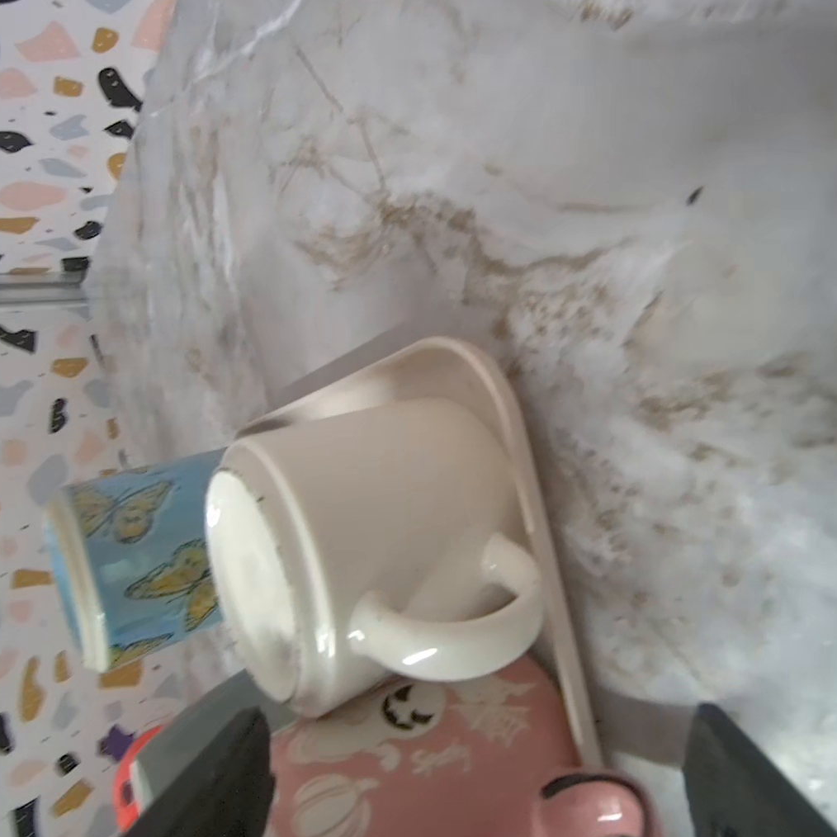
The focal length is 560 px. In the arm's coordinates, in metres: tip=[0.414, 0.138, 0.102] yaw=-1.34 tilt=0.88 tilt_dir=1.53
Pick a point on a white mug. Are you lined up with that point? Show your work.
White mug: at (385, 519)
Where the gripper would land if lowered straight down: (721, 571)
Gap right in the picture ≈ -0.072 m
Gap up in the picture ≈ 0.006 m
Picture right, in the arm's axes = (cos(yaw), sin(yaw)) = (cos(-1.34), sin(-1.34)) = (0.229, -0.973)
Picture up, in the arm's axes = (-sin(yaw), cos(yaw)) = (0.973, 0.229)
Move = gap right × picture right + gap up × picture up = -0.072 × (0.229, -0.973) + 0.006 × (0.973, 0.229) = (-0.011, 0.071) m
New position = tip + move = (0.414, 0.138) + (-0.011, 0.071) = (0.403, 0.209) m
Distance to move = √((-0.011)² + 0.071²) = 0.072 m
Lined up (within 0.02 m)? 0.072 ≥ 0.02, so no
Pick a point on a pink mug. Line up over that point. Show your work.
Pink mug: at (426, 804)
Where the gripper would land if lowered straight down: (721, 571)
Gap right in the picture ≈ -0.043 m
Gap up in the picture ≈ -0.062 m
Picture right, in the arm's axes = (cos(yaw), sin(yaw)) = (cos(-1.34), sin(-1.34)) = (0.229, -0.973)
Picture up, in the arm's axes = (-sin(yaw), cos(yaw)) = (0.973, 0.229)
Move = gap right × picture right + gap up × picture up = -0.043 × (0.229, -0.973) + (-0.062) × (0.973, 0.229) = (-0.070, 0.028) m
New position = tip + move = (0.414, 0.138) + (-0.070, 0.028) = (0.344, 0.166) m
Distance to move = √((-0.070)² + 0.028²) = 0.075 m
Lined up already (within 0.02 m)? 0.075 ≥ 0.02, so no
